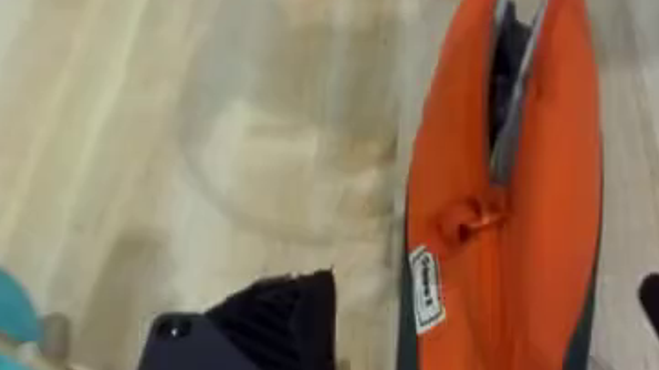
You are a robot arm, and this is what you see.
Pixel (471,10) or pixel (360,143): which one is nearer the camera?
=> pixel (471,10)
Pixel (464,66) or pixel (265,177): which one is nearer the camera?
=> pixel (464,66)
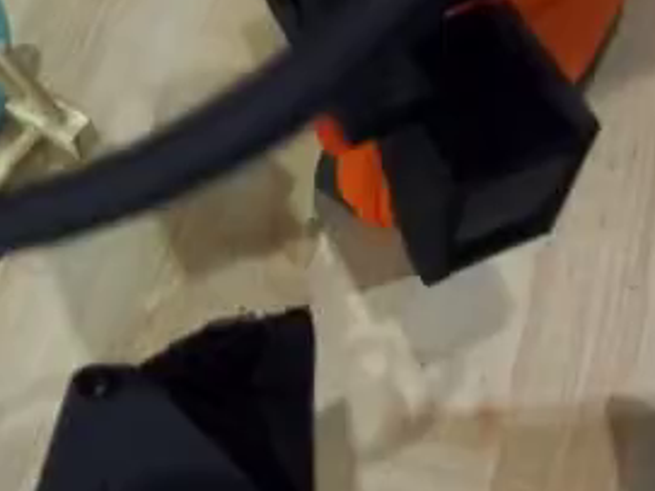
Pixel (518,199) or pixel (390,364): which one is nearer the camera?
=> pixel (518,199)
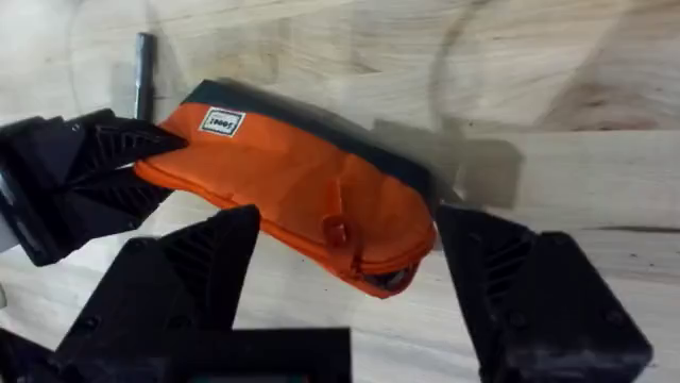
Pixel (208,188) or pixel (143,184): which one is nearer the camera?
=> pixel (208,188)
